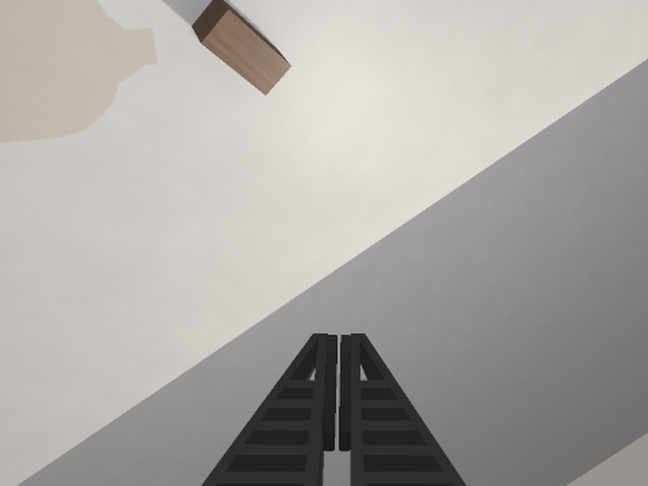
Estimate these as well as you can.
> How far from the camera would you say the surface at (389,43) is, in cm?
39.9
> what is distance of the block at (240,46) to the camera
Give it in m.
0.331
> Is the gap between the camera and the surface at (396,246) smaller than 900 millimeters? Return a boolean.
false
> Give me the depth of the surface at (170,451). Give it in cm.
170.9
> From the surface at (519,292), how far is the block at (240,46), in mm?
1761
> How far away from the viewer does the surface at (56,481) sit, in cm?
158.8
